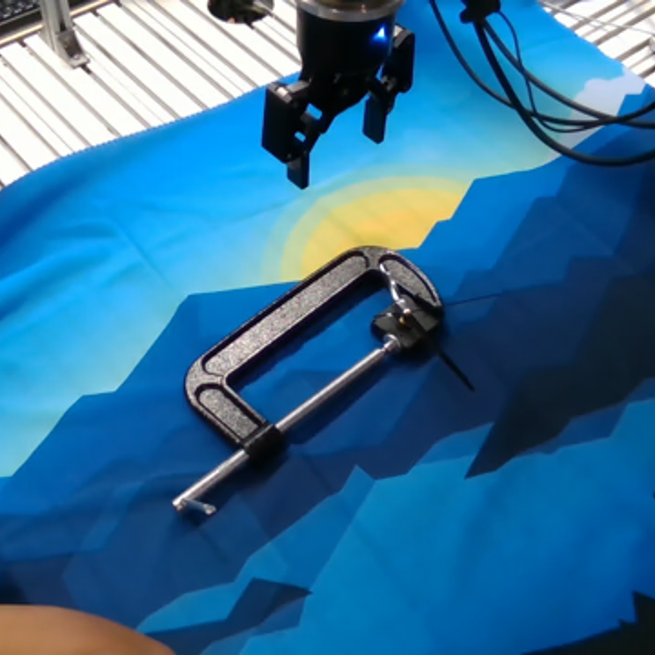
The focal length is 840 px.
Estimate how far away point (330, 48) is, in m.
0.62
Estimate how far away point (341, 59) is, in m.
0.62
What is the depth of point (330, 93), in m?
0.67
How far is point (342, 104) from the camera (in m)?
0.69
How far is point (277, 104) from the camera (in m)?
0.65
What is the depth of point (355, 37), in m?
0.61
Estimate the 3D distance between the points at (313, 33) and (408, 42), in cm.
10.6
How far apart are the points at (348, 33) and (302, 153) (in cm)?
11.3
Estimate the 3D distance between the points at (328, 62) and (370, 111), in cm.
12.2
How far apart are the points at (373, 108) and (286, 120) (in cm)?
12.3
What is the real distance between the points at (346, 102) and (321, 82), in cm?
4.3
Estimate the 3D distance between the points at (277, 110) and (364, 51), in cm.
8.1
